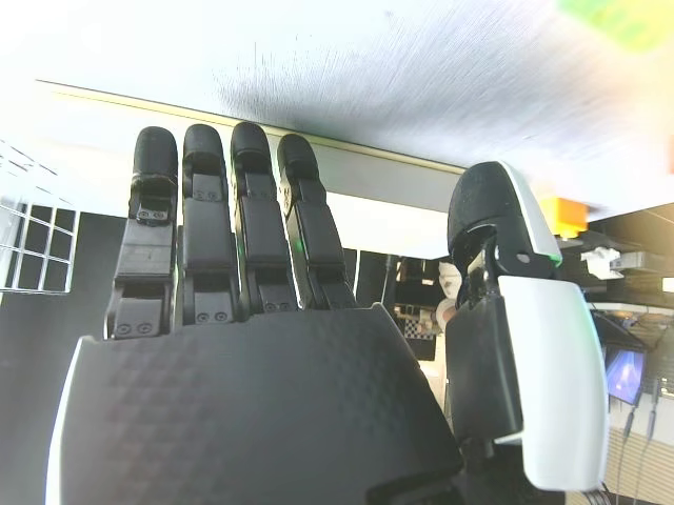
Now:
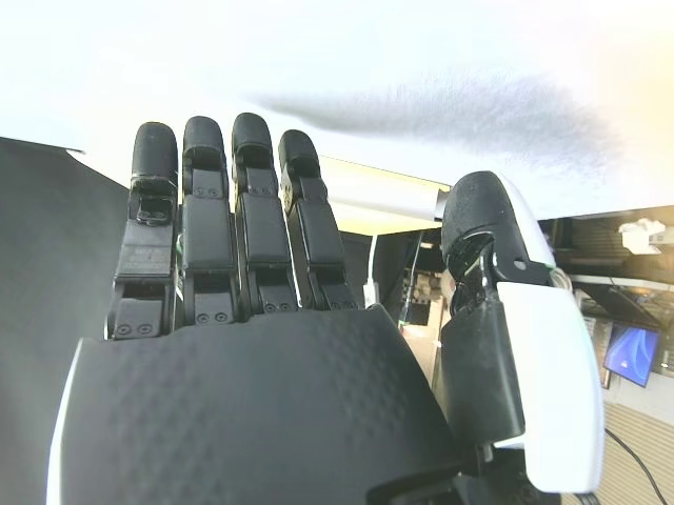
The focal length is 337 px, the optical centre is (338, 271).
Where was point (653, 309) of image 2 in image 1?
[639, 332]
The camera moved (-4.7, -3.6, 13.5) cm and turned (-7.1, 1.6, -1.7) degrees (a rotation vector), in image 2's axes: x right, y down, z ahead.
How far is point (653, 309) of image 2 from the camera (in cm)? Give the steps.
In image 1: (639, 332)
Lens distortion: too large to triangulate
Estimated depth ≈ 131.3 cm
